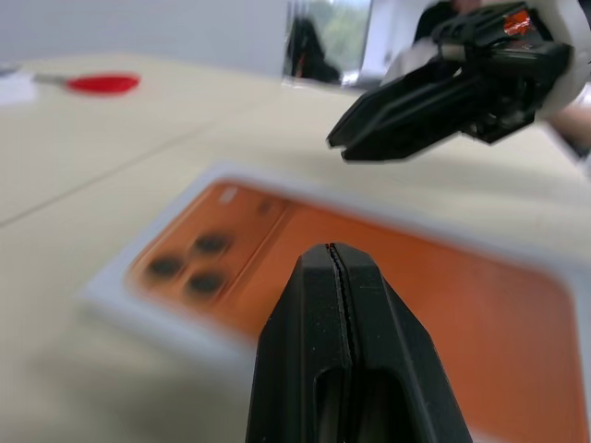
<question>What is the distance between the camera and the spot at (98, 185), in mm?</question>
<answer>262 mm.</answer>
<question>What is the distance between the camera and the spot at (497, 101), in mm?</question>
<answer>169 mm.</answer>
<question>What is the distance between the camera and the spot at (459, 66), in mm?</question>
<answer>167 mm.</answer>
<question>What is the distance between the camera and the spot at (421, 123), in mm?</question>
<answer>165 mm.</answer>
